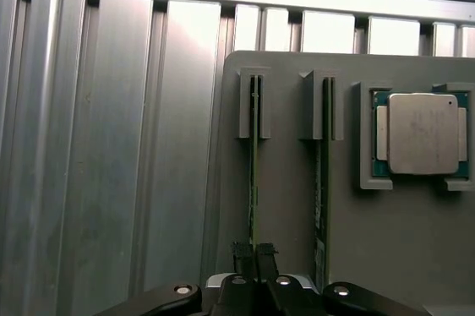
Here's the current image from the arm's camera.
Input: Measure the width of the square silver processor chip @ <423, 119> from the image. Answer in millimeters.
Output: 37
